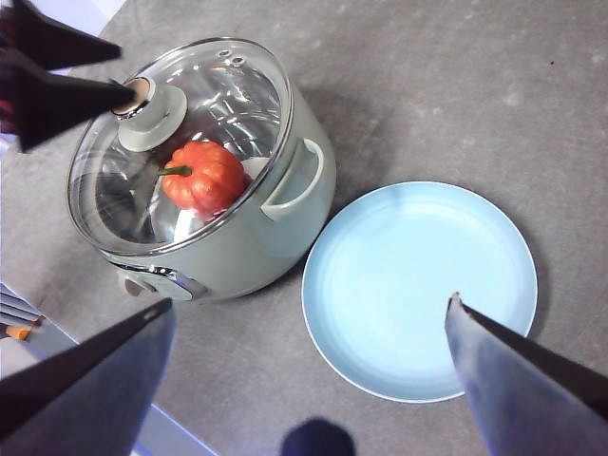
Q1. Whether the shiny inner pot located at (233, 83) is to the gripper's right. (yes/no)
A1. no

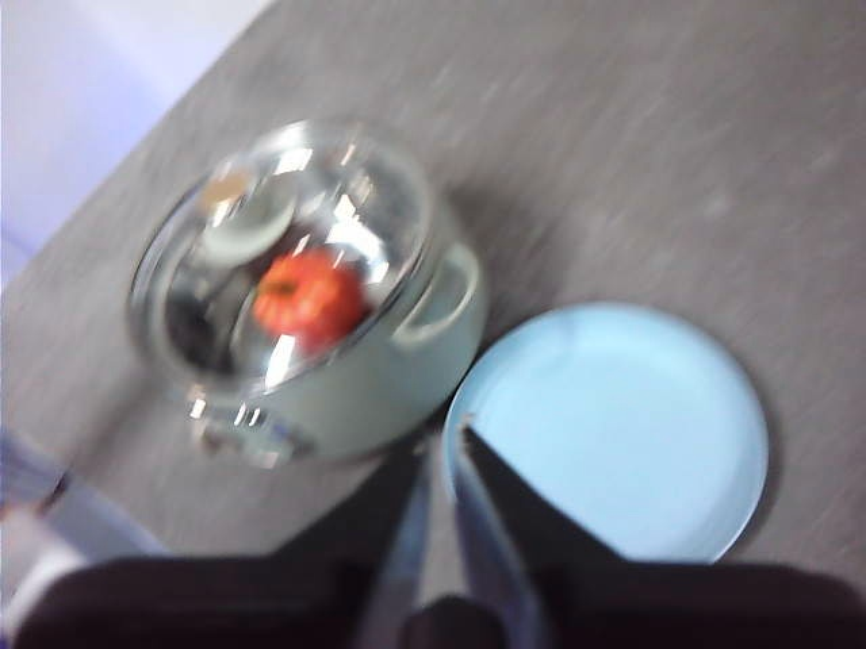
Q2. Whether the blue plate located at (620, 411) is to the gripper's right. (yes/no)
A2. yes

